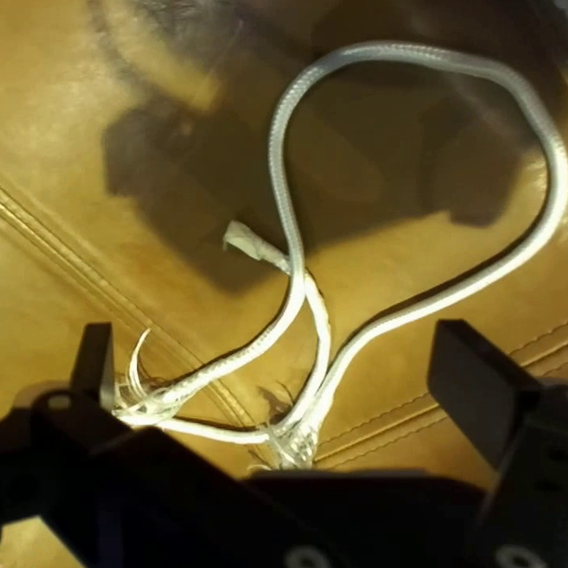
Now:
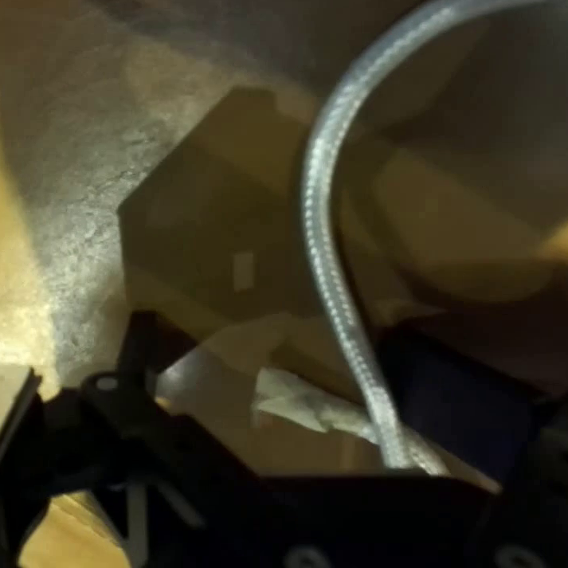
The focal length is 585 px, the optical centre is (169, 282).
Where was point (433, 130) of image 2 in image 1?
[347, 103]
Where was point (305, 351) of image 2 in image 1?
[257, 214]
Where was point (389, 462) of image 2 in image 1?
[290, 280]
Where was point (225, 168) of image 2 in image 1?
[232, 103]
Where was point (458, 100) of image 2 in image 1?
[362, 90]
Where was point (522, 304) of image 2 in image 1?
[375, 205]
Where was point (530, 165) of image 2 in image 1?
[392, 131]
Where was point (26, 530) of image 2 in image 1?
on the gripper
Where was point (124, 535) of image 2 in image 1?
on the gripper
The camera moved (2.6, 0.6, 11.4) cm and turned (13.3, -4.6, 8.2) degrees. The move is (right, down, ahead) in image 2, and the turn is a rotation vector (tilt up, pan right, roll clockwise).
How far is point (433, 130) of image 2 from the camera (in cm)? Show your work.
Same point in image 1: (347, 103)
Lens distortion: small
Corrected for the turn = (347, 103) rotated by (-13.3, 4.6, -8.2) degrees = (372, 215)
Parallax in y = 215 - 130 = 85 px
Pixels from centre = 215 - 282 = -67 px
Depth = (focal length * move down - pixels from centre * move ahead) / parallax = (585 * 0.6 - (-67) * 11.4) / 85 = (351 - (-763.8)) / 85 = 1114.8 / 85 = 13.1 cm
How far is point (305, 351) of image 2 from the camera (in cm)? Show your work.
Same point in image 1: (257, 214)
Lens distortion: small
Corrected for the turn = (257, 214) rotated by (-13.3, 4.6, -8.2) degrees = (304, 335)
Parallax in y = 335 - 351 = -16 px
Pixels from centre = 335 - 282 = 53 px
Depth = (focal length * move down - pixels from centre * move ahead) / parallax = (585 * 0.6 - 53 * 11.4) / (-16) = (351 - 604.2) / (-16) = -253.2 / (-16) = 15.8 cm
